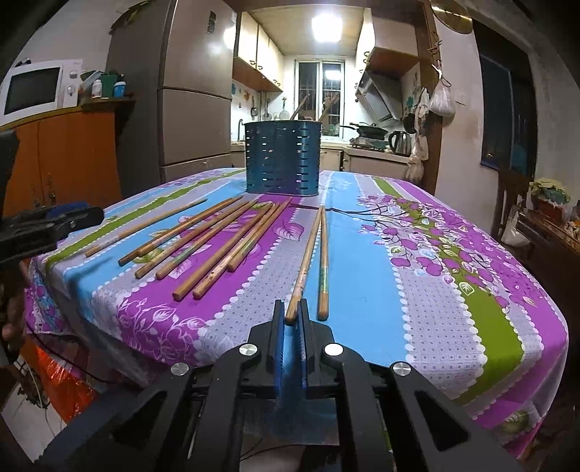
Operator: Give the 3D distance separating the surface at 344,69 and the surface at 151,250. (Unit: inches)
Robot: about 149.7 inches
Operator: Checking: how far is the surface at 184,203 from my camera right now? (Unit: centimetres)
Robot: about 37.0 centimetres
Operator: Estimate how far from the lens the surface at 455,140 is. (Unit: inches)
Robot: about 39.7 inches
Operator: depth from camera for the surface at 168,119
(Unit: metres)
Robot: about 0.725 metres
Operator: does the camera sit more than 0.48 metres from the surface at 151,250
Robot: nope
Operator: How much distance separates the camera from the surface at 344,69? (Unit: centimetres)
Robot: about 259.1 centimetres
